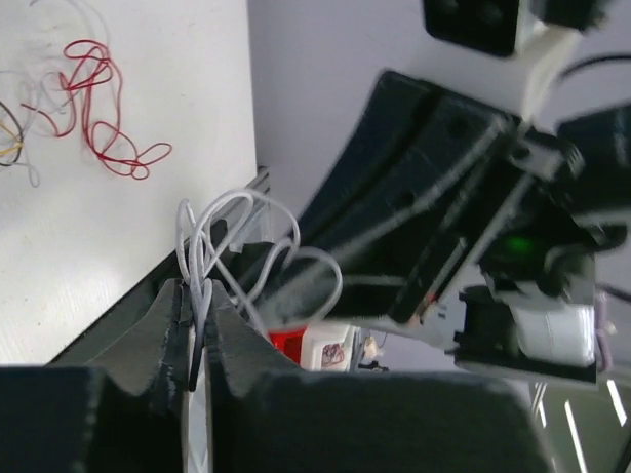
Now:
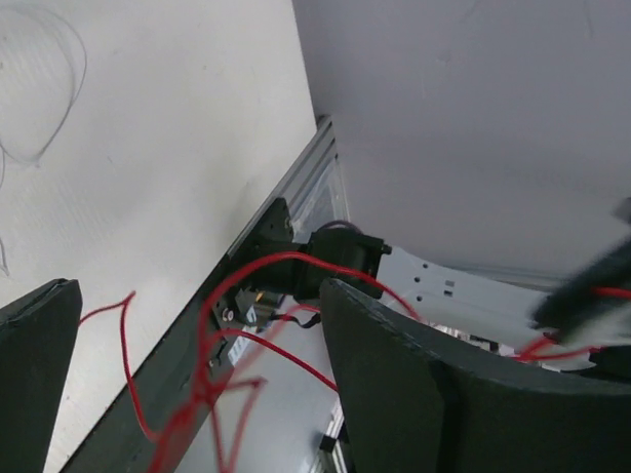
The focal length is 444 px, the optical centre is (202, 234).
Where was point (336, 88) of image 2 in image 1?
[275, 145]
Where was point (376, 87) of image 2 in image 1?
[306, 149]
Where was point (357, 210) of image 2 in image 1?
hidden
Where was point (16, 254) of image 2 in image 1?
[32, 185]
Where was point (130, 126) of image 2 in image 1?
[126, 120]
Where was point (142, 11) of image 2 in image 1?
[148, 40]
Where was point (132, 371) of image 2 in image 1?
[91, 320]
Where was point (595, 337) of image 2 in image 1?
moved
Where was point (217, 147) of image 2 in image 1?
[182, 159]
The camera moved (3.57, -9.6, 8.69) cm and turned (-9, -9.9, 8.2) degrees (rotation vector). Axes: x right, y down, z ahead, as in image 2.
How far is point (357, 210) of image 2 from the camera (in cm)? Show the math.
In image 1: hidden, so can't triangulate
Estimated depth ≈ 81.0 cm
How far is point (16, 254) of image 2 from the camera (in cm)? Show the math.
In image 1: (32, 185)
Lens distortion: small
Corrected for the turn = (32, 185) rotated by (9, 9.9, -8.2) degrees = (102, 136)
Parallax in y = 136 − 254 = -118 px
Pixels from centre = 136 − 234 = -98 px
Depth = (focal length × move down − pixels from centre × move ahead) / parallax = (444 × (-9.6) − (-98) × 8.69) / (-118) = (-4262.4 − (-851.62)) / (-118) = -3410.78 / (-118) = 28.9 cm
